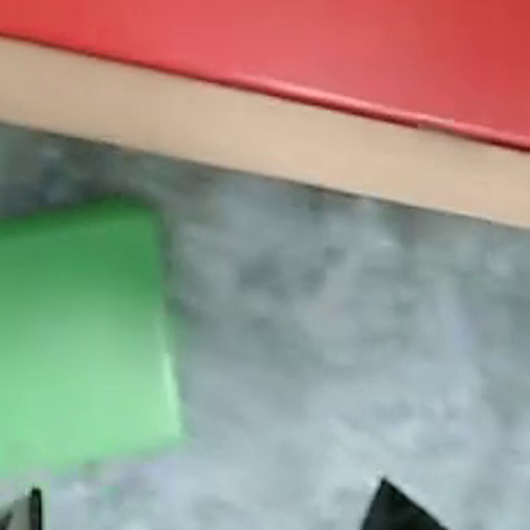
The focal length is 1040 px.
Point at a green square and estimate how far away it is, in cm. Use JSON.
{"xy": [35, 326], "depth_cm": 13.6}
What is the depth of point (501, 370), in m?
0.16
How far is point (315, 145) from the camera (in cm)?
13.0
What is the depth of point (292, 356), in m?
0.15
